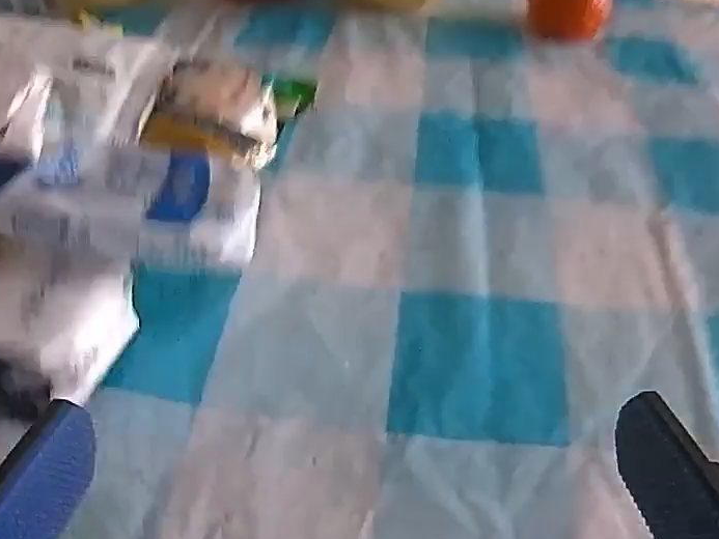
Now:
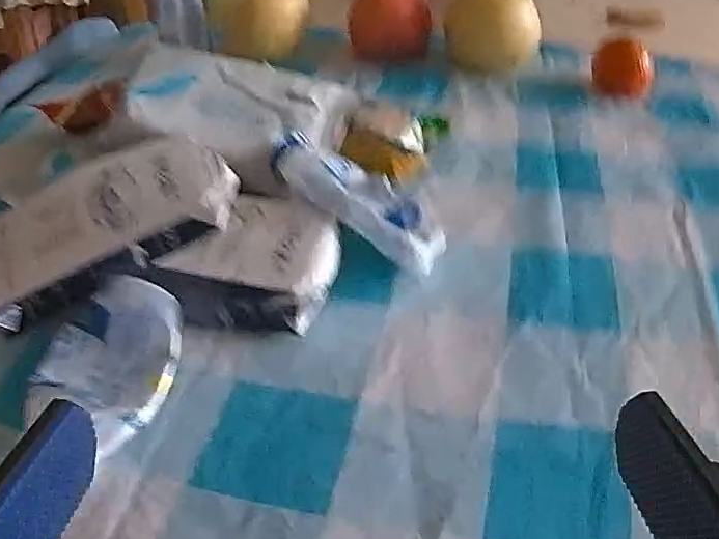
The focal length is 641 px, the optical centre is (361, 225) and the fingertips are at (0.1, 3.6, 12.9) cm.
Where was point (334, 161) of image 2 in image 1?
[131, 157]
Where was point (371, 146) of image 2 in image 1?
[186, 133]
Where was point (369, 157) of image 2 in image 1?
[185, 147]
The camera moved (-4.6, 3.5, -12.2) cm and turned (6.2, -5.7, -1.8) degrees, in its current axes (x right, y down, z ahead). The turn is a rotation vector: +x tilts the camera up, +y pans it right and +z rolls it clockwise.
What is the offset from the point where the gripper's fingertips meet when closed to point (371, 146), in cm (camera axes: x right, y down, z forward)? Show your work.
In image 1: (186, 133)
Lens distortion: small
Corrected for the turn = (186, 133) rotated by (-6.2, 5.7, 1.8) degrees = (256, 200)
Disparity in x = 256 − 371 = -115 px
Pixels from centre = 256 − 361 = -105 px
Depth = (focal length × move right − pixels from centre × move ahead) ÷ disparity = (641 × (-4.6) − (-105) × (-12.2)) ÷ (-115) = (-2948.6 − 1281) ÷ (-115) = -4229.6 ÷ (-115) = 36.8 cm
Right of the camera = (x − centre x) × depth ÷ focal length = (371 − 361) × 36.8 ÷ 641 = 0.6 cm
Down from the camera = (y − centre y) × depth ÷ focal length = (146 − 225) × 36.8 ÷ 641 = -4.5 cm
From the fingertips = (right, down, depth) − fingertips = (0.6, -4.5, 36.8) − (0.1, 3.6, 12.9) = (0.5, -8.1, 23.9) cm
Is that point where the fingertips would close? no
